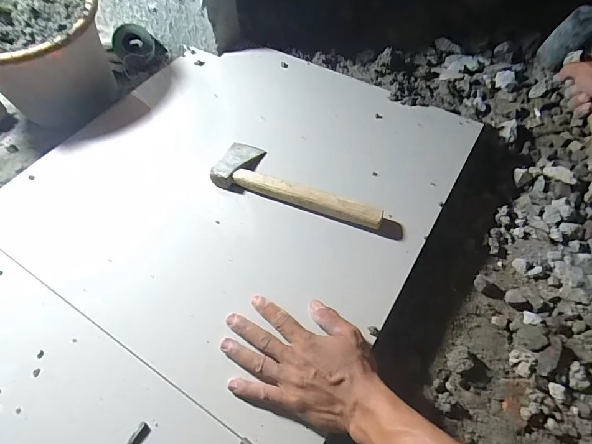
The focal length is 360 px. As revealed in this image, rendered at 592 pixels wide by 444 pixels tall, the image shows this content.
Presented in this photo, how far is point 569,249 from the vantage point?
1.763 ft

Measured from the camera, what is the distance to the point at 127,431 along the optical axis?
375 mm

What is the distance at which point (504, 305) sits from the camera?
19.41 inches

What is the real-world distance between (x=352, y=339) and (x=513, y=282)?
0.921 feet

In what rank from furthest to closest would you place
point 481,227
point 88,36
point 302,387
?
point 88,36
point 481,227
point 302,387

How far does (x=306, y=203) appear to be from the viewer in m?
0.511

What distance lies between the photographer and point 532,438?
16.25 inches

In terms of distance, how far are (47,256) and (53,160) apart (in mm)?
179

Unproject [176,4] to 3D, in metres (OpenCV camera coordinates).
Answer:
(-0.233, -0.425, 0.696)

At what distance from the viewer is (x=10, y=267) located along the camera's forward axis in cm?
47.7

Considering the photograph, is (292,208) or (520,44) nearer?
(292,208)

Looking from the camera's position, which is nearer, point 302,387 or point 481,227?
point 302,387

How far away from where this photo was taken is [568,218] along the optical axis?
551 mm

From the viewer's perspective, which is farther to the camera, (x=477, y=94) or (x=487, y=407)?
(x=477, y=94)

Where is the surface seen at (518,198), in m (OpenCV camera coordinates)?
(0.369, -0.039, 0.589)

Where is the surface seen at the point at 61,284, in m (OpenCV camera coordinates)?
(-0.304, 0.081, 0.463)

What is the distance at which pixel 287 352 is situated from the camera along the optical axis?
397 mm

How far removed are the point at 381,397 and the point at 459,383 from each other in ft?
0.533

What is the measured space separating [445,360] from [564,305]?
0.192 metres

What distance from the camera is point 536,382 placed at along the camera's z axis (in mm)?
436

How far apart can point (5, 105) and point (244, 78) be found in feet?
1.518

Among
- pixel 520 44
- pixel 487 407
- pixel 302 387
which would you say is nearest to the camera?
pixel 302 387

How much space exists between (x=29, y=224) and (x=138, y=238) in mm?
157
